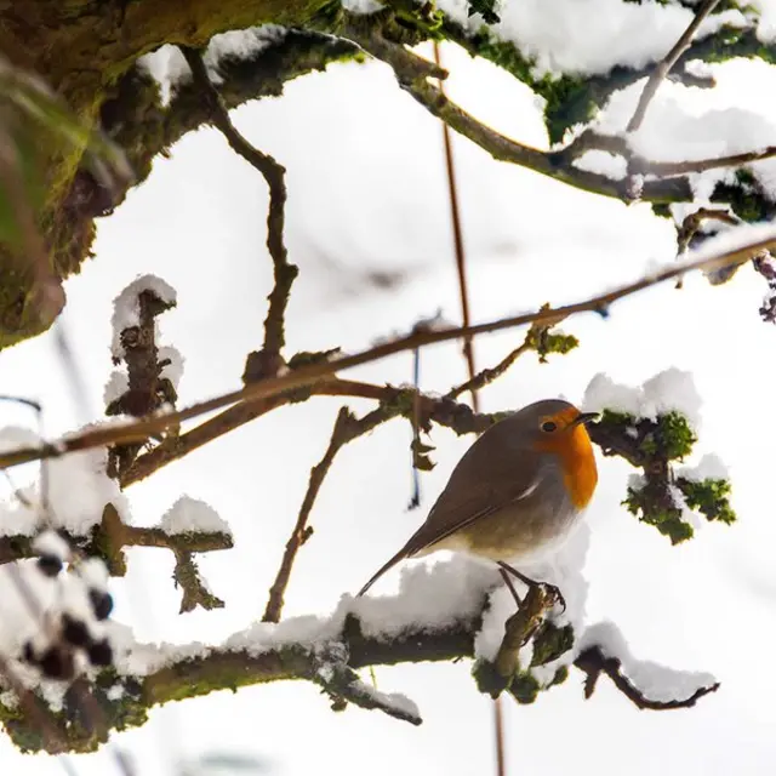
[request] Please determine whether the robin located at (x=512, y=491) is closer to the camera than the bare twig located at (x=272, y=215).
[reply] No.
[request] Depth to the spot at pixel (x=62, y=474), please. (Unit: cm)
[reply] 62.9 cm.
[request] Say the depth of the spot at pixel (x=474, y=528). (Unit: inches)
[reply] The spot at pixel (x=474, y=528) sits about 30.2 in away.
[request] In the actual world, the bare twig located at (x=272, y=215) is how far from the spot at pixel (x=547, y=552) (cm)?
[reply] I get 21.7 cm.
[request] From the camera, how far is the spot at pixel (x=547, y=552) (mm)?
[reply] The camera is 747 mm from the spot at pixel (x=547, y=552).
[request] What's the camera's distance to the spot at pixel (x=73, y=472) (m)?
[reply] Somewhere near 0.633 m.
